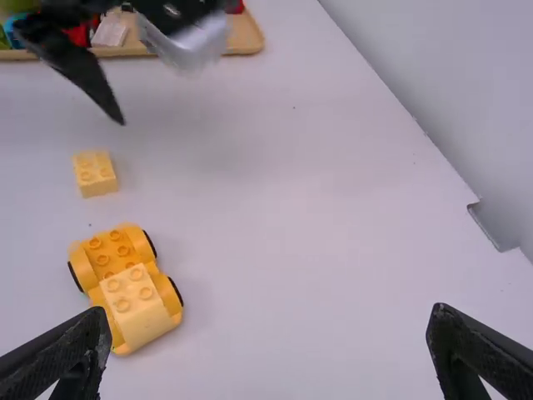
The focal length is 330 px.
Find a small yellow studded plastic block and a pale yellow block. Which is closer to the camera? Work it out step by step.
Small yellow studded plastic block: pixel (95, 172), depth ≈ 29.8 cm
Pale yellow block: pixel (133, 304), depth ≈ 22.1 cm
Depths: 22.1 < 29.8
Closer: pale yellow block
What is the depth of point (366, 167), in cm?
40.2
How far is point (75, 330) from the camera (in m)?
0.079
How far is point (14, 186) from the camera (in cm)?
29.5
